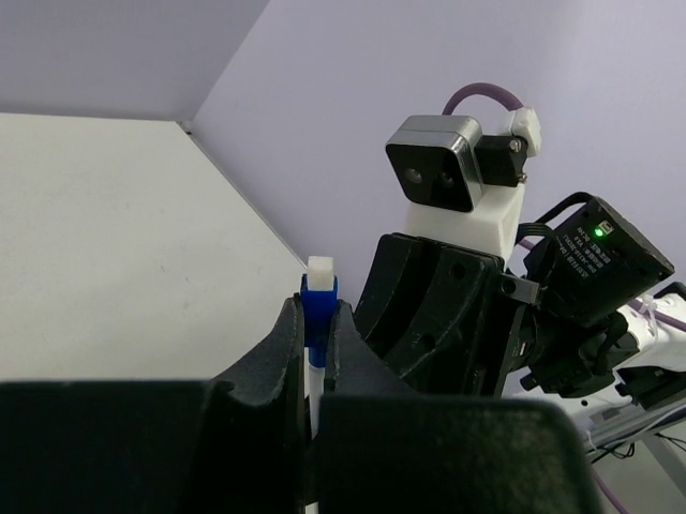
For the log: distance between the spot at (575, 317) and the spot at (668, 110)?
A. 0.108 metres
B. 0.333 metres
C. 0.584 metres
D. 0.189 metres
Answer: C
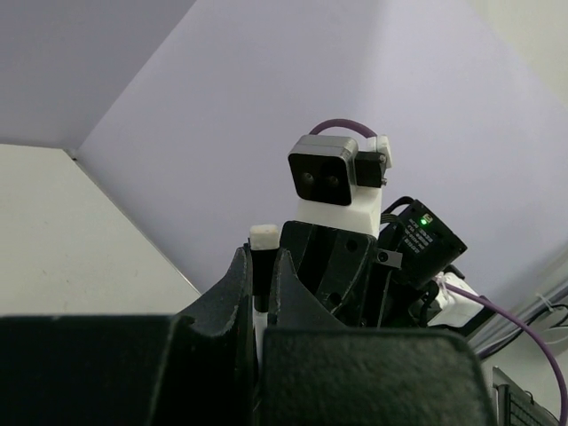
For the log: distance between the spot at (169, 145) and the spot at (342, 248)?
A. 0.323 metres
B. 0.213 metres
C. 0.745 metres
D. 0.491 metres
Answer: C
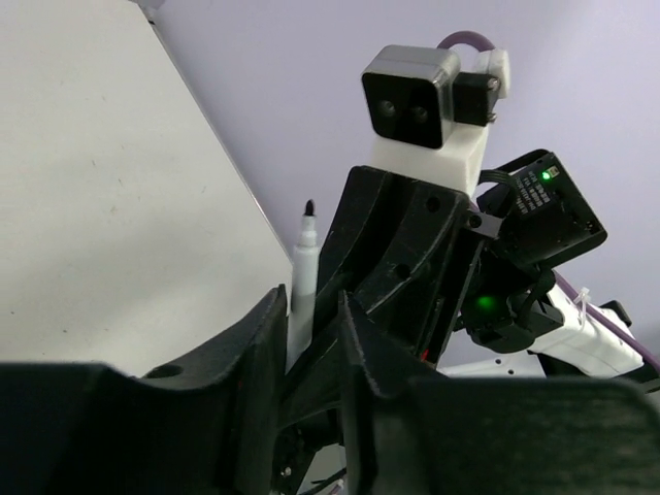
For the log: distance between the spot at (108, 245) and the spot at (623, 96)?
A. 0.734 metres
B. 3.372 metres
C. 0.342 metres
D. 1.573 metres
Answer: A
